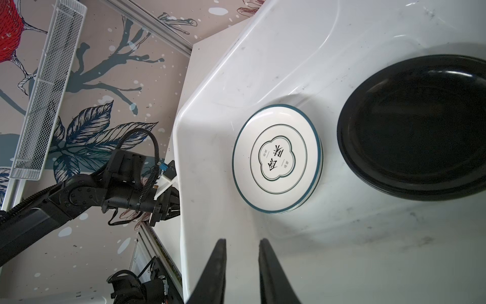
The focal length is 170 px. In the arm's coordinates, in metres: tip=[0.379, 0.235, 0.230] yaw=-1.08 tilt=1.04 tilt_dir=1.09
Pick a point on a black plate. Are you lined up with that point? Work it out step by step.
Black plate: at (412, 121)
Where the gripper would land if lowered straight down: (343, 223)
Gap right in the image ≈ 0.096 m
Gap up in the image ≈ 0.108 m
Image right, in the arm's axes = (cos(yaw), sin(yaw)) = (cos(-1.08), sin(-1.08)) = (0.471, -0.882)
Image up, in the arm's axes = (-sin(yaw), cos(yaw)) = (0.882, 0.471)
Move = gap right × image right + gap up × image up = 0.096 × (0.471, -0.882) + 0.108 × (0.882, 0.471) = (0.140, -0.034) m
New position = tip + move = (0.379, 0.235) + (0.140, -0.034) = (0.519, 0.201) m
Distance to move = √(0.140² + (-0.034)²) = 0.144 m
Lined up (within 0.02 m)? 0.144 ≥ 0.02, so no
